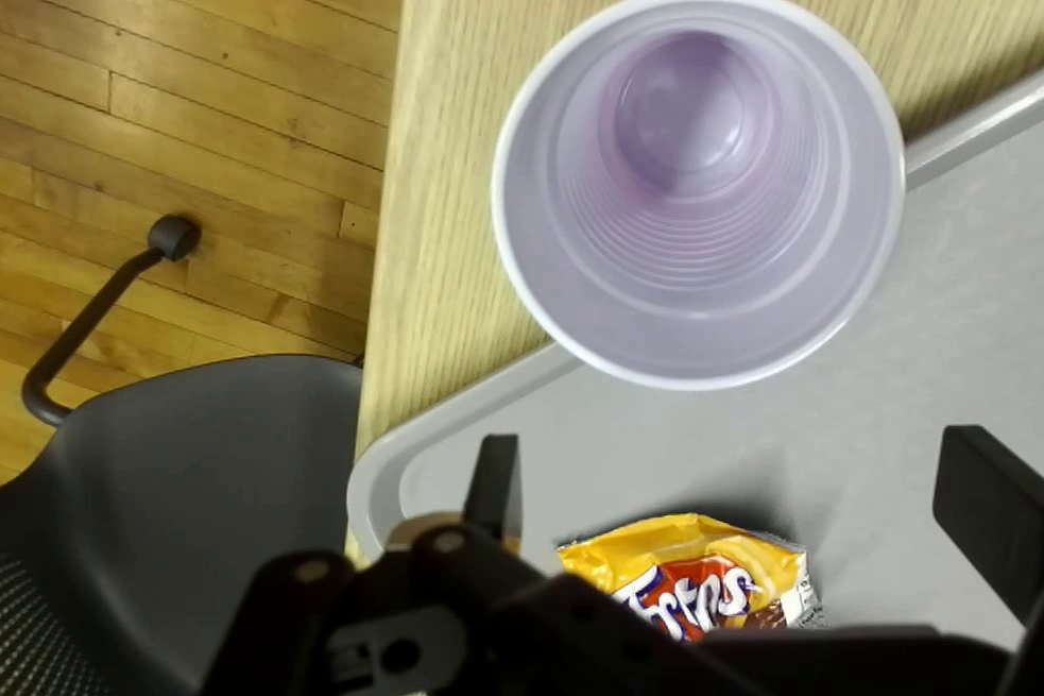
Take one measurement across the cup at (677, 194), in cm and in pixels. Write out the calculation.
Real size ≈ 9.2 cm
Edge pixels: (492, 194), (903, 194)
Size in the image = 903 − 492 = 411 px
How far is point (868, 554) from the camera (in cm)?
35.5
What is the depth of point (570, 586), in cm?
9.6
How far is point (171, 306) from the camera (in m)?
1.189
